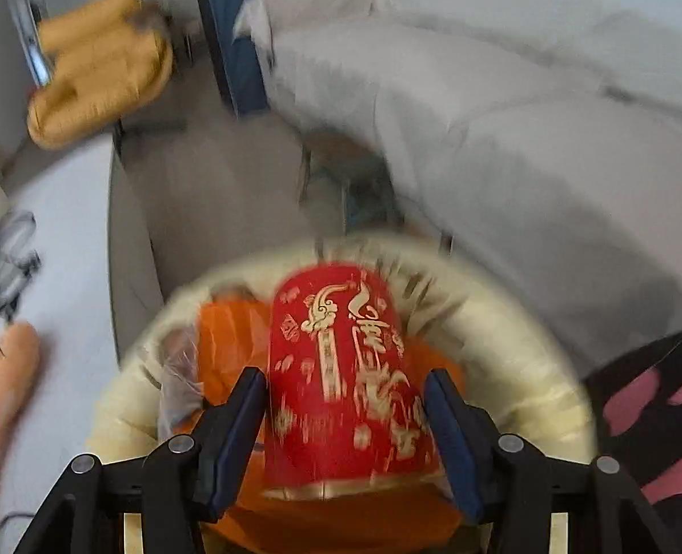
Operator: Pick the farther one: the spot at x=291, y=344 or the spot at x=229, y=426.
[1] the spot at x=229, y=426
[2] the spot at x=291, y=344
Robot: 2
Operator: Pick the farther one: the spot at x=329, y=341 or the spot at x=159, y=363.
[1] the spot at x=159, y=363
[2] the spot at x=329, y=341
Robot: 1
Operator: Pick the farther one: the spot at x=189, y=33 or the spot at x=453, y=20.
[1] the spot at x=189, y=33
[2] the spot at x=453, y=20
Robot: 1
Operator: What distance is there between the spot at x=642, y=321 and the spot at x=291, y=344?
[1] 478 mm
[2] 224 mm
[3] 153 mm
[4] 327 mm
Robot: 1
